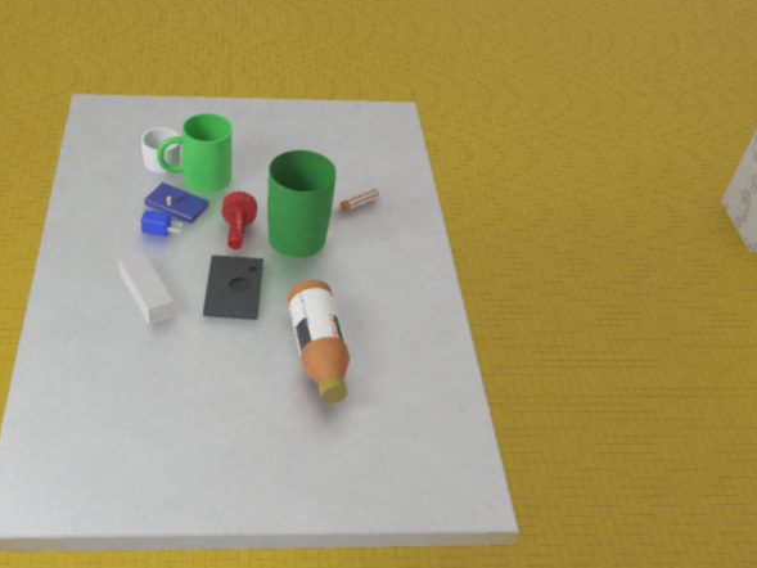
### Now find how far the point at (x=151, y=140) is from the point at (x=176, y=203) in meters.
0.131

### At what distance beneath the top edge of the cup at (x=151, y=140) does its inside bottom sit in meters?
0.037

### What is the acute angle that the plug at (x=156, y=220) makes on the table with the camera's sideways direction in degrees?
8

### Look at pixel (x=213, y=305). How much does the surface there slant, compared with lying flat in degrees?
2

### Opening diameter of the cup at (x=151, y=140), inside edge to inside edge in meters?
0.050

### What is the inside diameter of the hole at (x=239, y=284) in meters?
0.027

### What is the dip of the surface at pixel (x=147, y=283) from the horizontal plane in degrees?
0

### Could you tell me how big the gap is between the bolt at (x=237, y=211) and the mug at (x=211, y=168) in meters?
0.053

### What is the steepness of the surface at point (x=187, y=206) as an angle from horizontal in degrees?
6

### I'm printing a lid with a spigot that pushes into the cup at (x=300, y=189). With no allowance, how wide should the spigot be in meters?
0.084

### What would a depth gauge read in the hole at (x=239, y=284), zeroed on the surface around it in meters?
0.006

